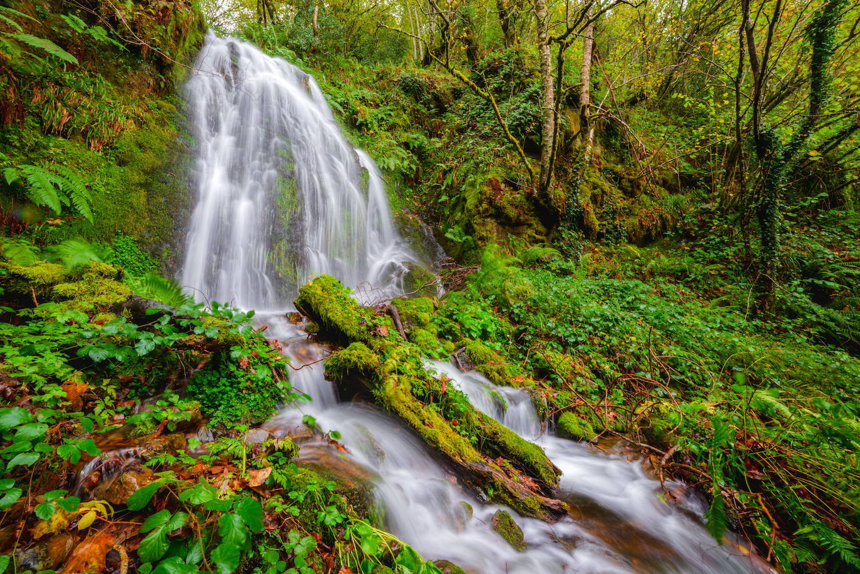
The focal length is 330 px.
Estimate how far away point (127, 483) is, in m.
1.61
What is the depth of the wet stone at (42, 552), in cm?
127.4
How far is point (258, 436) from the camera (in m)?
2.40
